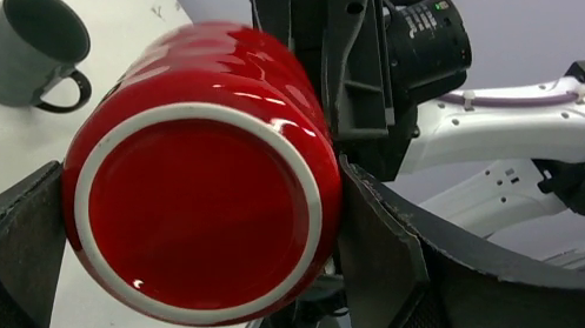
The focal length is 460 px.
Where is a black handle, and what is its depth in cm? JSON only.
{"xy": [85, 89], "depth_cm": 44.5}
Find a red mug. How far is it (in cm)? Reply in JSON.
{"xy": [203, 178], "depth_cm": 11.5}
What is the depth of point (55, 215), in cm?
11.4
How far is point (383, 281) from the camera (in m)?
0.09
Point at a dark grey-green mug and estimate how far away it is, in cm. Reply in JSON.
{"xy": [14, 34], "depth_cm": 39.1}
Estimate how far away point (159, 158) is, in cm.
11.4
